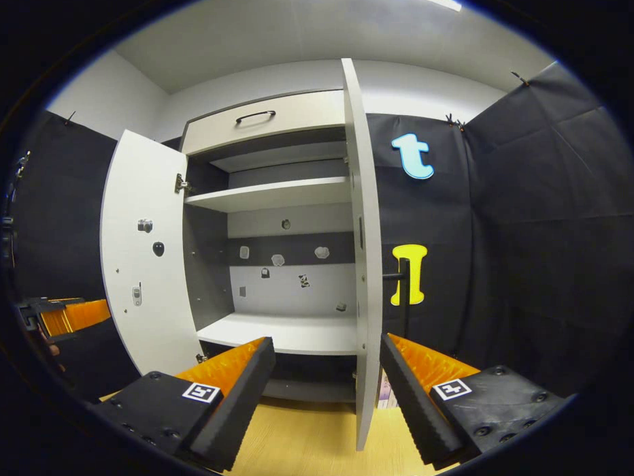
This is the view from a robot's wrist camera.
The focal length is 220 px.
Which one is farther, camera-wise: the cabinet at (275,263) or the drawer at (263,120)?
The cabinet, I'd say.
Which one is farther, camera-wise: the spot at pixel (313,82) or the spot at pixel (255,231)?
The spot at pixel (313,82), I'd say.
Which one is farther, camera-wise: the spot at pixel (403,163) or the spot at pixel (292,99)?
The spot at pixel (403,163), I'd say.
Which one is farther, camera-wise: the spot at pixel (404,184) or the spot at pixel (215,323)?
The spot at pixel (404,184), I'd say.
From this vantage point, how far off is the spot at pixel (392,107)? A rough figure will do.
Estimated at 88 centimetres.
